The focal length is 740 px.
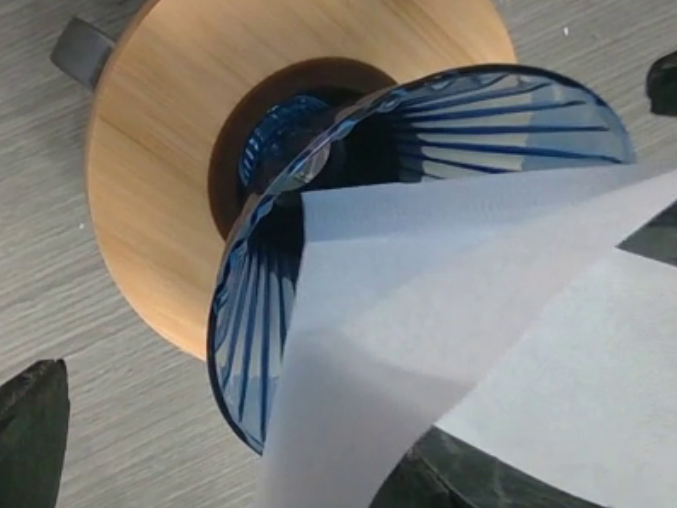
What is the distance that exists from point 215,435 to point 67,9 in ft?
0.64

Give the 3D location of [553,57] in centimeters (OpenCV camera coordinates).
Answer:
(8.6, -8.0, 32.5)

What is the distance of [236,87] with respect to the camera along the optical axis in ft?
0.58

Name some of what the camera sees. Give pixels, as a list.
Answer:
- coffee filter [526,343]
- blue dripper [466,130]

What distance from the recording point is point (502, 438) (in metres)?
0.14

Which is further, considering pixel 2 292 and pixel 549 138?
pixel 2 292

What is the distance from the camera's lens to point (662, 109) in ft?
0.53

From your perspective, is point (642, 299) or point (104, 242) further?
point (104, 242)

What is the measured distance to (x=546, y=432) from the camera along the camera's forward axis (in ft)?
0.46

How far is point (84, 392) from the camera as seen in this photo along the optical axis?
11.66 inches

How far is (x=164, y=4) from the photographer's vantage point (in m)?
0.16

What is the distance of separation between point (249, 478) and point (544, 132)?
251 millimetres

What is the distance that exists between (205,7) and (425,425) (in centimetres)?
11.0

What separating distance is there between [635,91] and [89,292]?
0.25 m

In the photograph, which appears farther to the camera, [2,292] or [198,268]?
[2,292]

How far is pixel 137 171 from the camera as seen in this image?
173mm

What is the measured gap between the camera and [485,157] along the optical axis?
16.5 cm

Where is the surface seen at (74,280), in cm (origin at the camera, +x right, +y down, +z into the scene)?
(-10.3, 1.0, 27.6)
